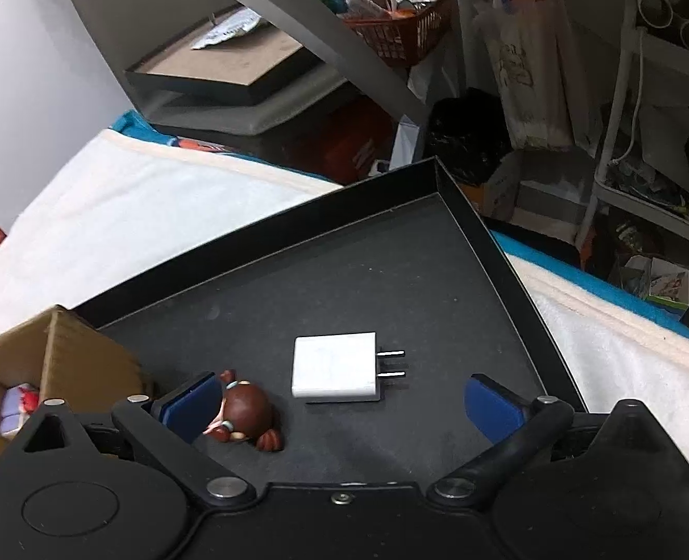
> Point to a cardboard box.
(55,349)
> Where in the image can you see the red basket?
(401,26)
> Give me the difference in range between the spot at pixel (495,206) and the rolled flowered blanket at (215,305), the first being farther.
I don't see the rolled flowered blanket anywhere in the frame.
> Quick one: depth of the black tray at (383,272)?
0.240 meters
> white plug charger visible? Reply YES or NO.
YES
